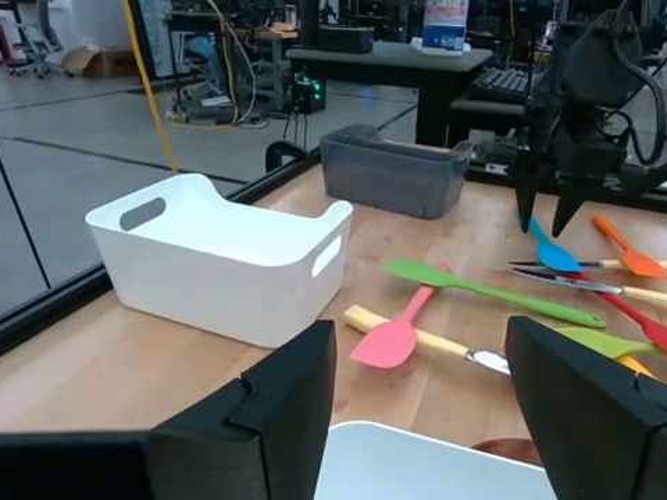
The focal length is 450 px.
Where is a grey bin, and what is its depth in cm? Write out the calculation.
Pixel: (405, 179)
Edge pixels: (321, 159), (463, 183)
Size in pixels = √((463 − 321)² + (183 − 159)²) = 144 px
Actual size ≈ 19.3 cm
Distance = focal length × actual size / size in pixels = 450 × 19.3 / 144 = 60.3 cm
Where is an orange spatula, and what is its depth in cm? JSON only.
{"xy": [386, 346], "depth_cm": 31.5}
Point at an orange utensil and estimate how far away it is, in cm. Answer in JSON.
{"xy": [639, 263], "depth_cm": 47.1}
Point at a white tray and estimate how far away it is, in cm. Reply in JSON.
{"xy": [386, 464], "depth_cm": 19.3}
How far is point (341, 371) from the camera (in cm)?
32.8
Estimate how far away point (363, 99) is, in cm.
415.7
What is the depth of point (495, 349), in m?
0.36
